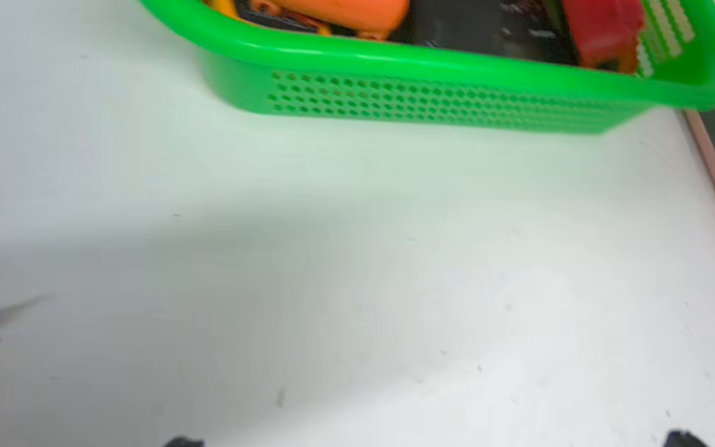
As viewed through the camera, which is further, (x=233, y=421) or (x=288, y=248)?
(x=288, y=248)

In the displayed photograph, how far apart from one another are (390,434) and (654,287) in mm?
212

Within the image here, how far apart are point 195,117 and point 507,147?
0.205m

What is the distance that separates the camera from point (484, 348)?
272 millimetres

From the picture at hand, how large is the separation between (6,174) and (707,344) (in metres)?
0.424

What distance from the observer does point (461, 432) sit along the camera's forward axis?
25.2 cm

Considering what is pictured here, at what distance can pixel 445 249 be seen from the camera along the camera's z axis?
0.956 ft

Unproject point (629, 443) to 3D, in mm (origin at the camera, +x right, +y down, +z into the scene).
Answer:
(159, 121, 268)

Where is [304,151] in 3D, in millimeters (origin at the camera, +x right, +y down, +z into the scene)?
(-30, -42, 297)

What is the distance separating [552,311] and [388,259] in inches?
4.30

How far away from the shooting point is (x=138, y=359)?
238mm

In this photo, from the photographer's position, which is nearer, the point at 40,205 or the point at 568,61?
the point at 40,205

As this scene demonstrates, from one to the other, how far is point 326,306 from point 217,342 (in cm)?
5.4

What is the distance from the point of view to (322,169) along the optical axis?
11.62 inches

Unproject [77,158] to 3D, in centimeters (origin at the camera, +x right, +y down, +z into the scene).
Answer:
(-13.9, -3.2, 26.8)

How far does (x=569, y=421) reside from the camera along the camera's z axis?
10.48 inches

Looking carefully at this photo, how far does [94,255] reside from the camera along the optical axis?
0.825ft

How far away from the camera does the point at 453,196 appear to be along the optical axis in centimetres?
30.8

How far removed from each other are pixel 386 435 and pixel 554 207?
18.2 cm

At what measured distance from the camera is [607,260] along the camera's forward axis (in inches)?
12.38

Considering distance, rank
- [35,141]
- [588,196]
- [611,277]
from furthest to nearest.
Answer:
1. [588,196]
2. [611,277]
3. [35,141]

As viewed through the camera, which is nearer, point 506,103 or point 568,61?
point 506,103

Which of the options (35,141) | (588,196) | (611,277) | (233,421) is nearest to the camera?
(233,421)
